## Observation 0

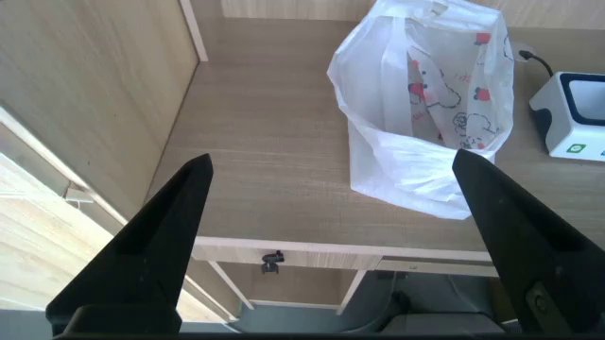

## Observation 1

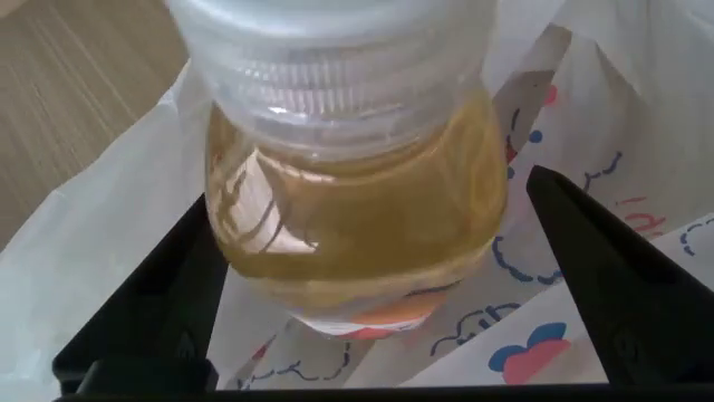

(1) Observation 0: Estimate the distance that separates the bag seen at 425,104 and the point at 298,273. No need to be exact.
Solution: 62 centimetres.
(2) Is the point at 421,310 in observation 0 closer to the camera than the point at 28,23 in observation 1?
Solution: No.
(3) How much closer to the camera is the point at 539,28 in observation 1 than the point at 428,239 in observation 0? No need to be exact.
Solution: 19 centimetres.
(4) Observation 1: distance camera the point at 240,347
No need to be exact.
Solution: 17 centimetres.
